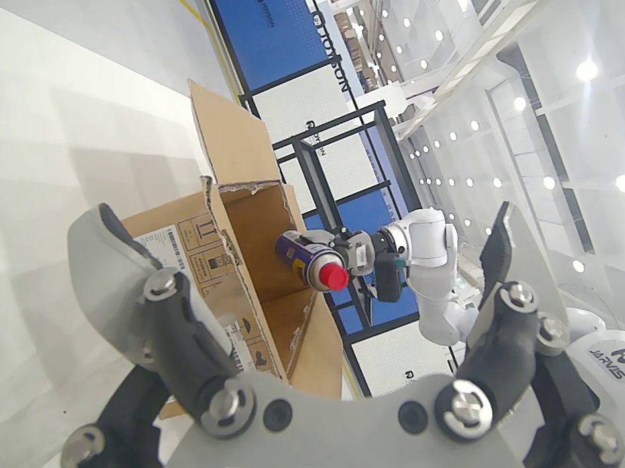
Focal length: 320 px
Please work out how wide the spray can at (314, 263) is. Just about 6.1 cm.
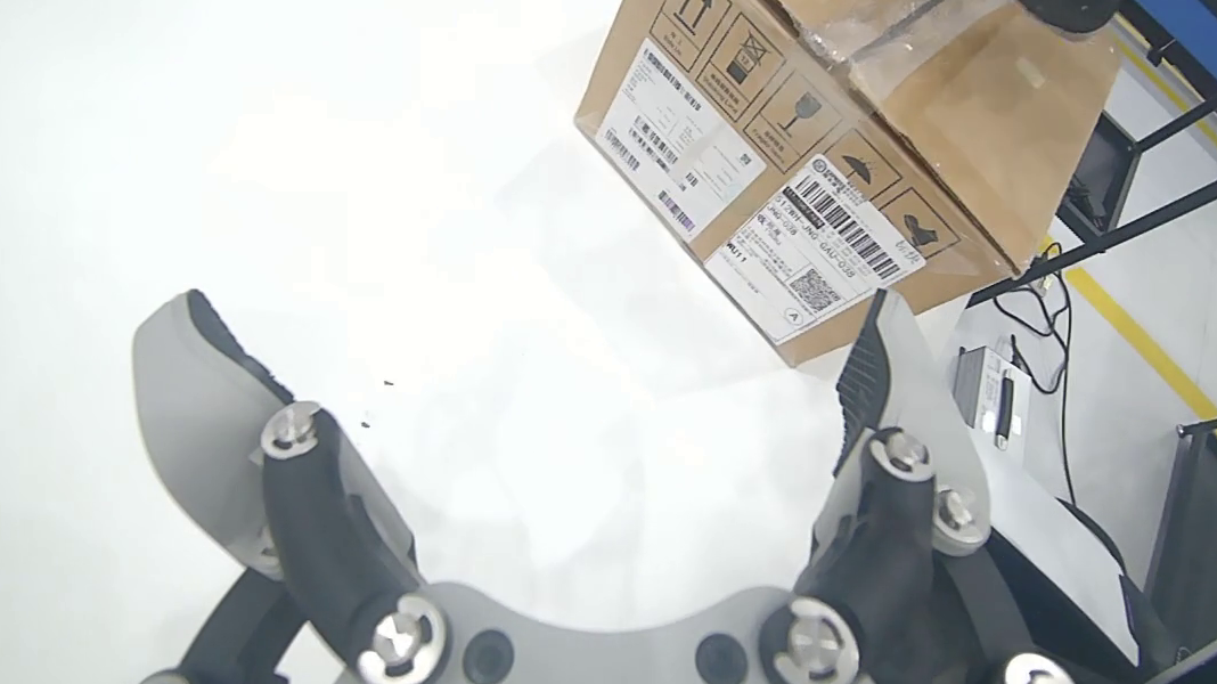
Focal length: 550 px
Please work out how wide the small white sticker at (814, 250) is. Just about 7.4 cm.
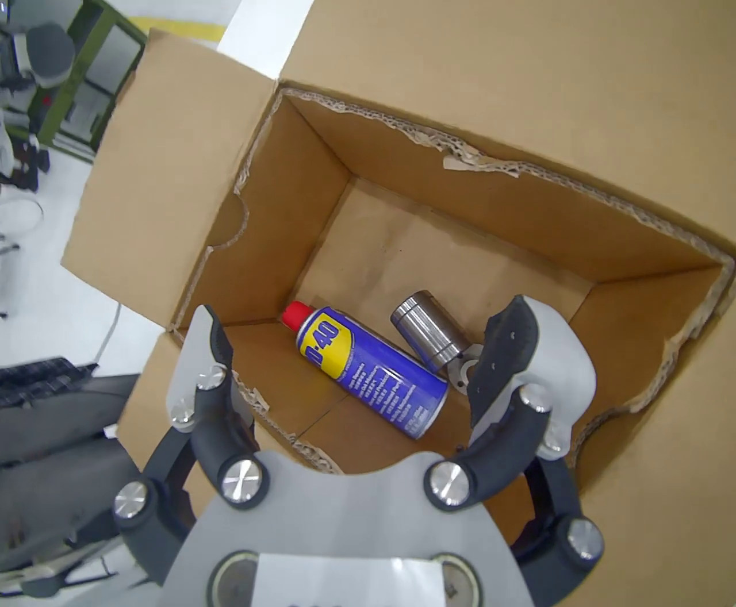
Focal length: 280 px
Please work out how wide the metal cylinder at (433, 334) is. Just about 4.7 cm.
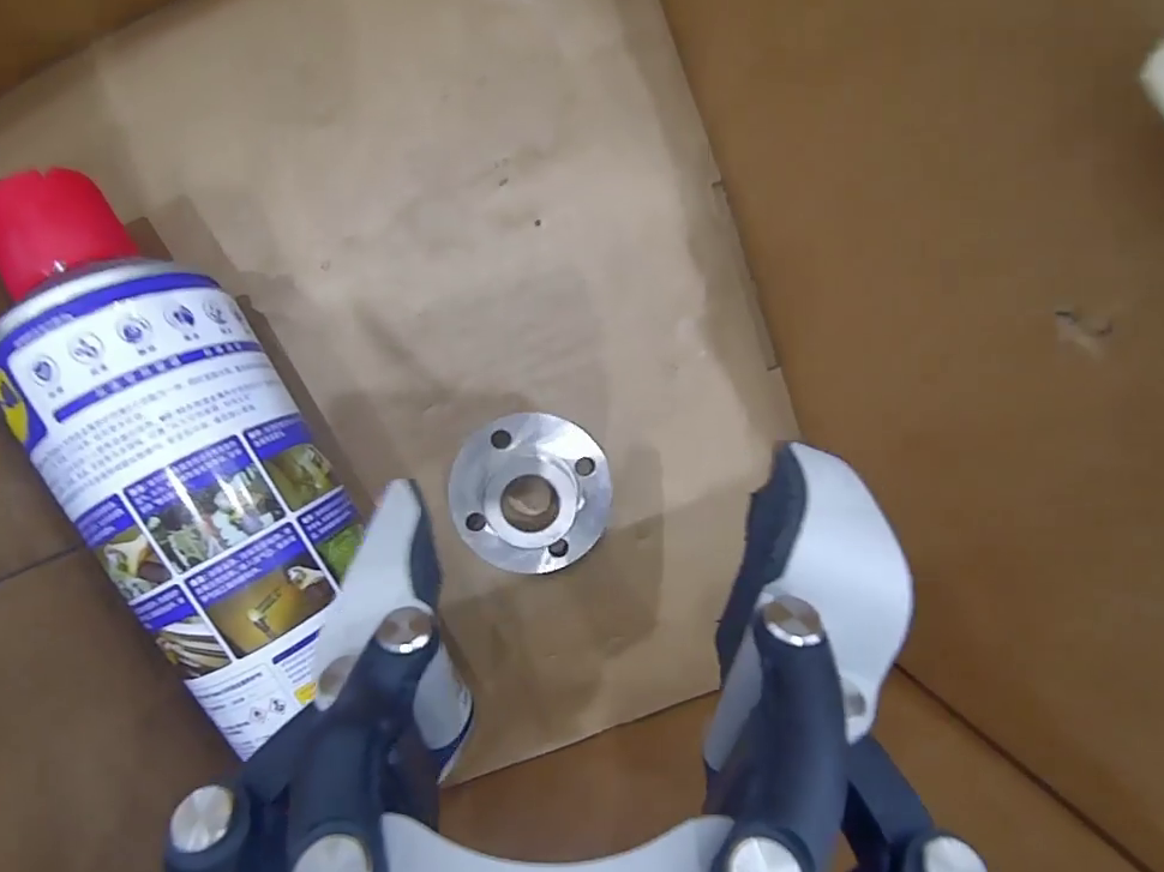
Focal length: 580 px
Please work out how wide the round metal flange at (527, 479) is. Just about 5.6 cm.
